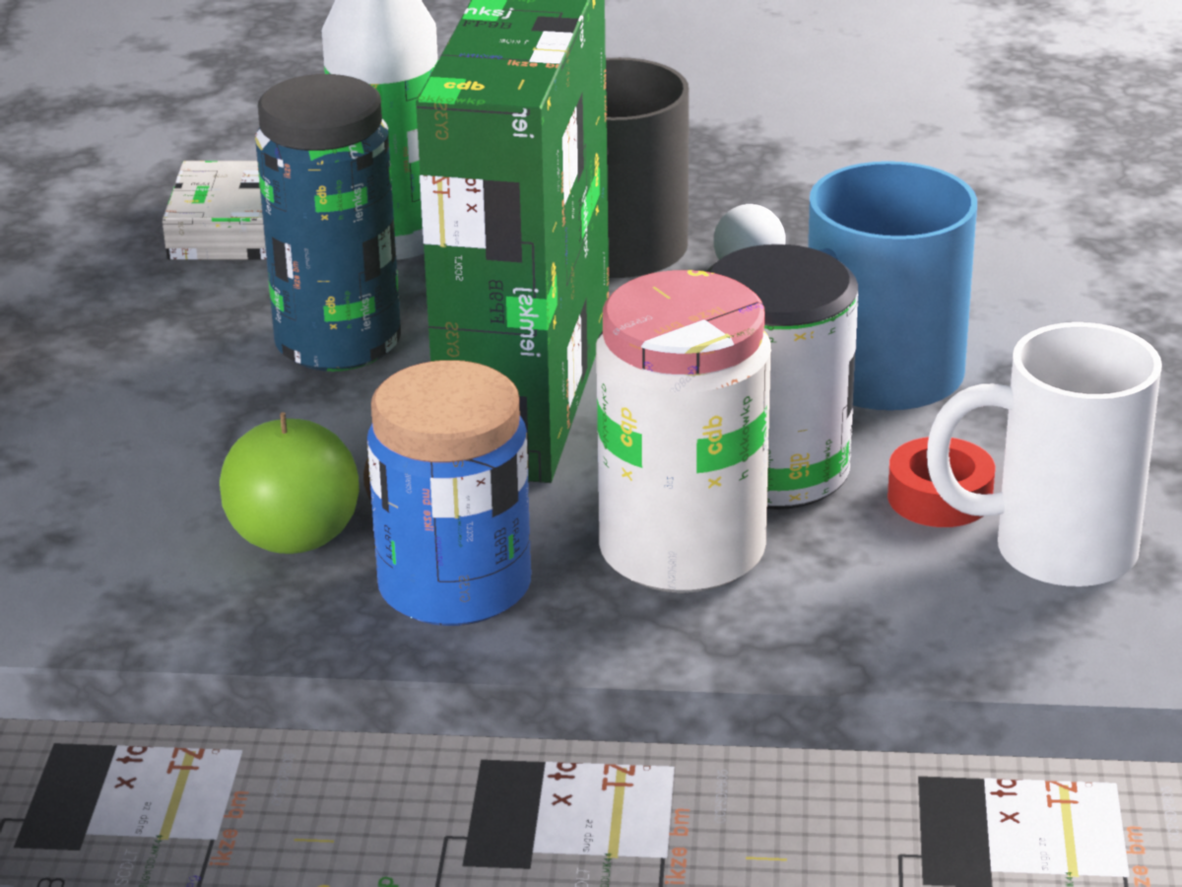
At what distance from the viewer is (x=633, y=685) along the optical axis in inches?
45.58

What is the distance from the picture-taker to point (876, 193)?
4.487 feet

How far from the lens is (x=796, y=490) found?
4.137ft

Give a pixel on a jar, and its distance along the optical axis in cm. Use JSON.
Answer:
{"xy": [328, 221], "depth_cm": 133.0}

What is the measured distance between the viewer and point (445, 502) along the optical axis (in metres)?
1.152

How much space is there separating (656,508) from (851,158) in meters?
0.465

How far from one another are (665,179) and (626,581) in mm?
304

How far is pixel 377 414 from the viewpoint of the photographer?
45.43 inches

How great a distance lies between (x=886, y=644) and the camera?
3.871 ft

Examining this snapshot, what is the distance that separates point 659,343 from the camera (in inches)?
45.07

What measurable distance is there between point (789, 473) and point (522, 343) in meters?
0.142

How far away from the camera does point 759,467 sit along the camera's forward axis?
3.920ft

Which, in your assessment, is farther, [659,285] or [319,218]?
[319,218]

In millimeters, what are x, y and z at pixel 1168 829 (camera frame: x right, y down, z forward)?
(506, 338, 2300)

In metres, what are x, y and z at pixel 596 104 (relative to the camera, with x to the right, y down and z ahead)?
(0.003, -0.171, 1.327)

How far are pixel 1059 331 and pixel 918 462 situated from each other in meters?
0.108

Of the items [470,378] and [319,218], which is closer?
[470,378]

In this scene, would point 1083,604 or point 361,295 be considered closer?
point 1083,604
